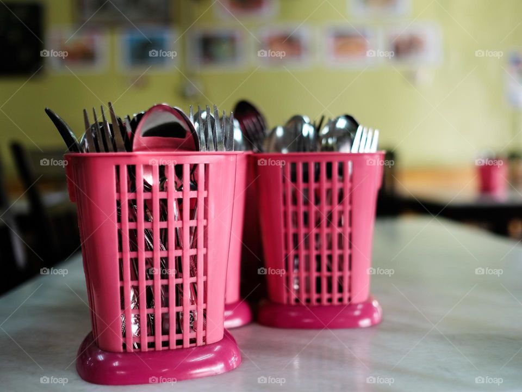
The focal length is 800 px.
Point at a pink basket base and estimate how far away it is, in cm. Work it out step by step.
Position in the image: (156, 362)
Endpoints: (76, 367), (239, 357)
Apparent size = √((239 − 76)² + (367 − 357)²) = 163 px
Physical size ≈ 11.6 cm
Distance from the camera = focal length × physical size / apparent size = 800 × 11.6 / 163 = 56.9 cm
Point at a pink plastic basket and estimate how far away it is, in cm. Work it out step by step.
Position in the image: (152, 265)
Endpoints: (150, 152), (154, 381)
Apparent size = √((154 − 150)² + (381 − 152)²) = 229 px
Physical size ≈ 16.3 cm
Distance from the camera = focal length × physical size / apparent size = 800 × 16.3 / 229 = 56.9 cm
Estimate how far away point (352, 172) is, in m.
0.668
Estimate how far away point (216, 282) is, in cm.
59.1
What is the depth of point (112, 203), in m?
0.556
